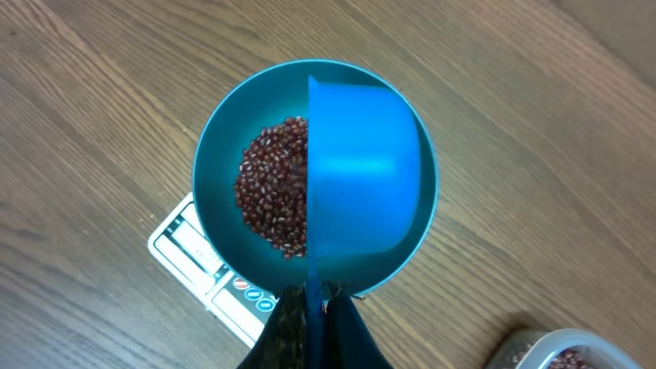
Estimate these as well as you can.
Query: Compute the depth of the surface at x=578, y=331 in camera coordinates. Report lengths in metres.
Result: Approximately 0.261 m.
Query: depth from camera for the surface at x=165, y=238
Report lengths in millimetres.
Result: The camera is 297 mm from the surface at x=165, y=238.
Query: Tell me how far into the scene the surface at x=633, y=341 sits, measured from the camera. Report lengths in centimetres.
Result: It's roughly 33.2 cm from the lens.
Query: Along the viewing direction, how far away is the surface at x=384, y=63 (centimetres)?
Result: Approximately 34.5 cm.
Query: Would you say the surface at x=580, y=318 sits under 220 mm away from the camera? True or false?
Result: False.
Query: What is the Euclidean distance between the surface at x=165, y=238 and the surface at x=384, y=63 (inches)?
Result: About 10.8 in.
